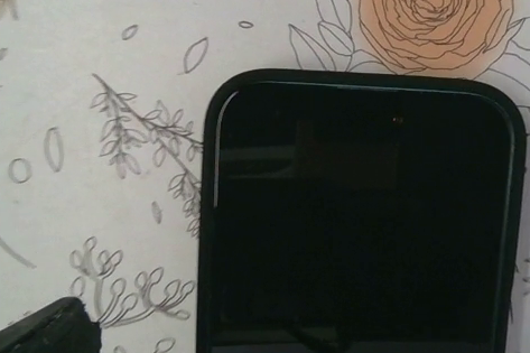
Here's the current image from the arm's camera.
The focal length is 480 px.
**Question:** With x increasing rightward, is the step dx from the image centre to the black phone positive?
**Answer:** Yes

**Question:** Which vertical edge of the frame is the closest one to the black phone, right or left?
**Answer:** Right

